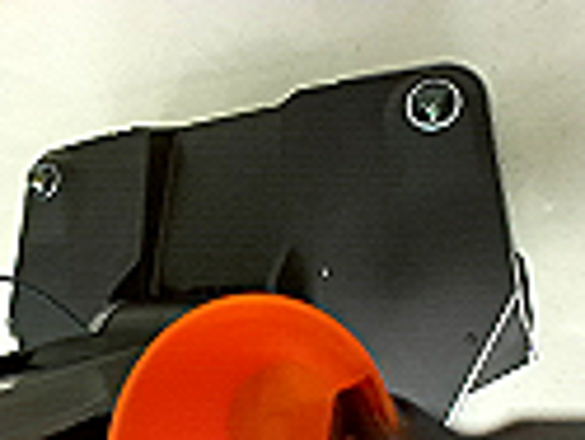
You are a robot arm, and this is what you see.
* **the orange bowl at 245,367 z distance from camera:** 6.7 inches
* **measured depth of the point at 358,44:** 30.4 inches
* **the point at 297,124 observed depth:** 19.1 inches
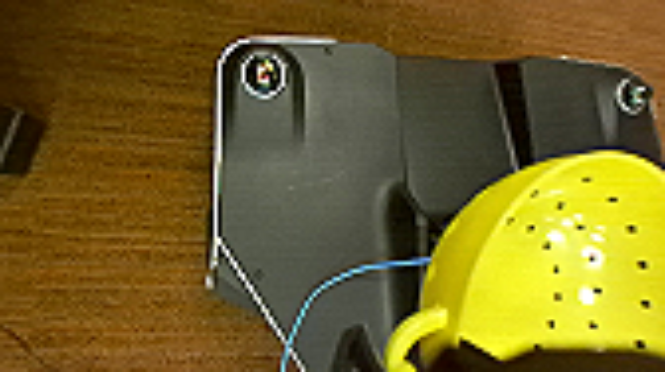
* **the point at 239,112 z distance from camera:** 17.0 inches
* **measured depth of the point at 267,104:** 17.3 inches
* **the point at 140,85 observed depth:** 20.7 inches
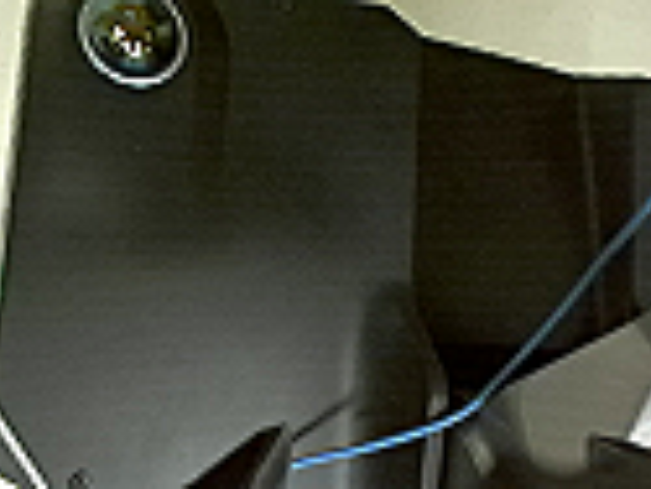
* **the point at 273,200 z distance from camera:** 11.4 inches
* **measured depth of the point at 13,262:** 10.2 inches
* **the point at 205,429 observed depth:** 11.1 inches
